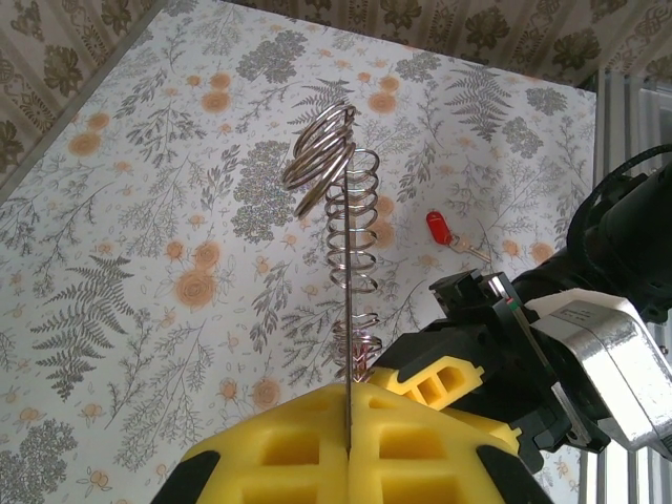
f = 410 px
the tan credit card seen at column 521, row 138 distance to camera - Not in the image.
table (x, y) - column 158, row 210
